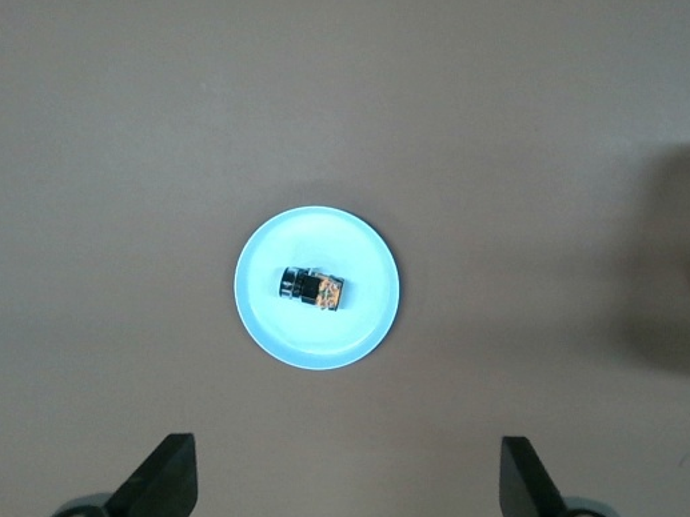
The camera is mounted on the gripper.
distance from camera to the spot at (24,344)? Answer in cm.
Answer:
65.5 centimeters from the camera.
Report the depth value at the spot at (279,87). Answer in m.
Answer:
Its depth is about 0.580 meters.
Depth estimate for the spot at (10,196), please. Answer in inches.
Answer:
It's 25.0 inches away.
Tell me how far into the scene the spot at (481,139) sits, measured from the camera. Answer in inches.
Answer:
I'd say 22.0 inches.
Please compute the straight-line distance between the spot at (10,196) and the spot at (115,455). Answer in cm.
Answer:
33.8 centimeters
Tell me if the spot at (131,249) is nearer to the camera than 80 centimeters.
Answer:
yes
